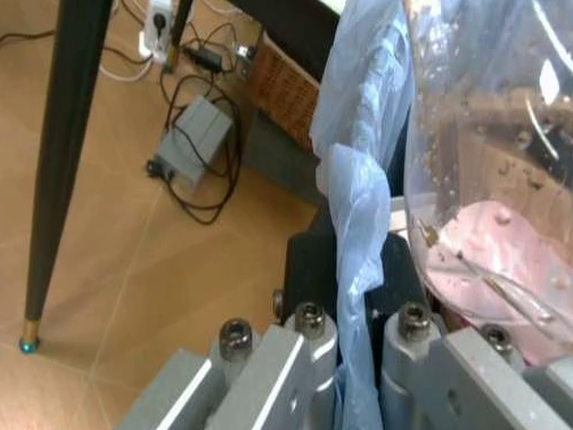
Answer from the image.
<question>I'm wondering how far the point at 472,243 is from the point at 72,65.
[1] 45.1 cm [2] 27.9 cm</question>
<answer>1</answer>
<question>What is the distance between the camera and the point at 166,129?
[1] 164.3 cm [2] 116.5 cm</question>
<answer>2</answer>
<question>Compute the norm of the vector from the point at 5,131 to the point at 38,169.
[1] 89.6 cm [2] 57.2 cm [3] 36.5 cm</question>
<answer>2</answer>
